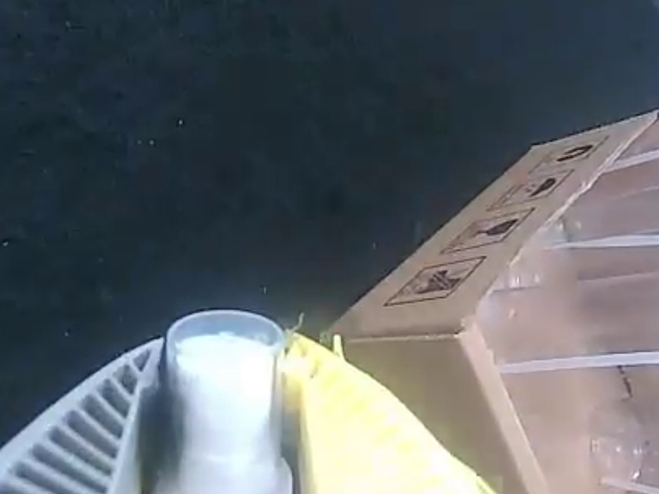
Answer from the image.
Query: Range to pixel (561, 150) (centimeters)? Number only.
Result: 28.6
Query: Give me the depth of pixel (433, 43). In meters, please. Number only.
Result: 0.269
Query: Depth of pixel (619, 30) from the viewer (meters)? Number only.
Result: 0.369
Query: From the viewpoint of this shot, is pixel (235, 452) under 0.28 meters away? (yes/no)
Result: yes
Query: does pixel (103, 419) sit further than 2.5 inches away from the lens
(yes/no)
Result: yes
